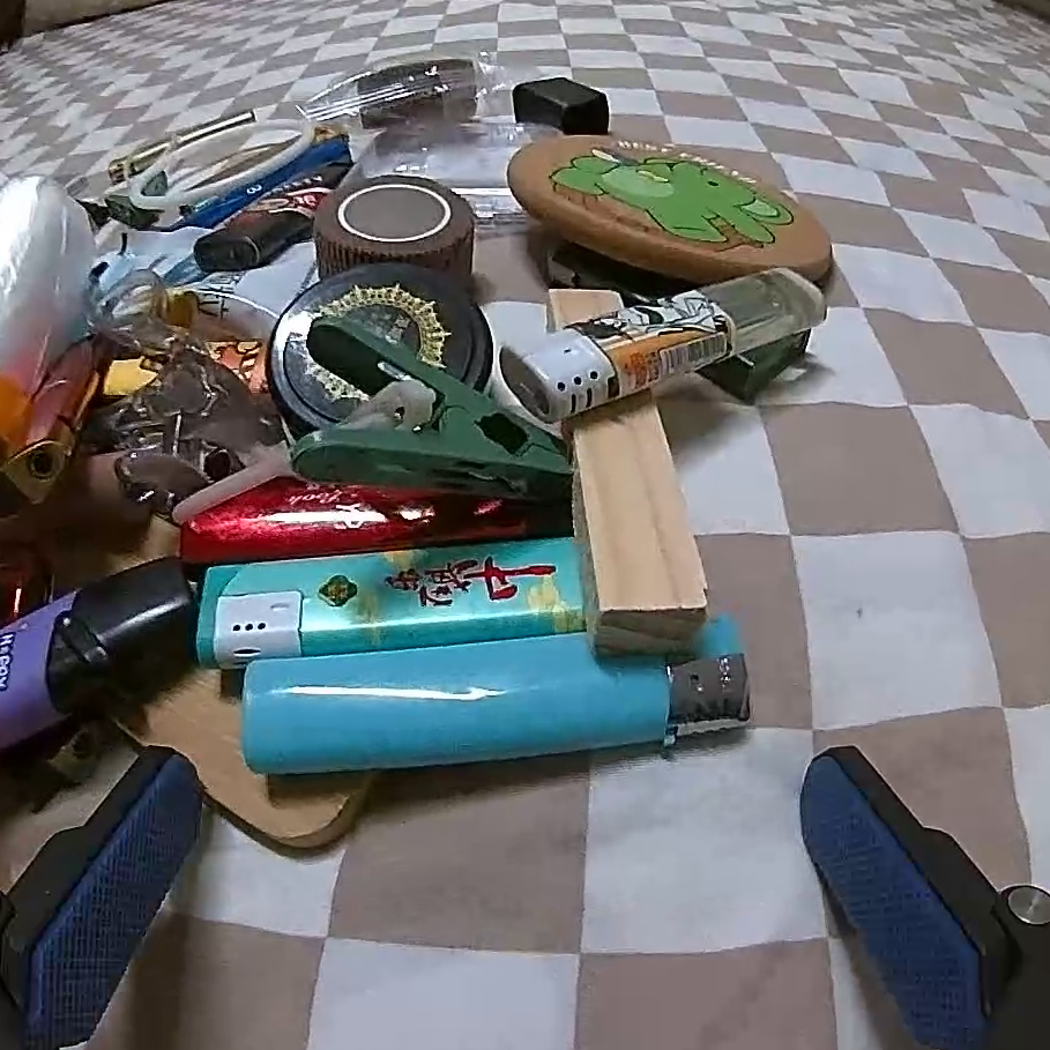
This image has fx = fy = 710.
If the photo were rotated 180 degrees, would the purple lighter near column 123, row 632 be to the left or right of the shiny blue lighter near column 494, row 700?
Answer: right
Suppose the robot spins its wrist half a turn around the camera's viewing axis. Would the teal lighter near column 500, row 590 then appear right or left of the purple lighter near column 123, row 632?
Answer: left
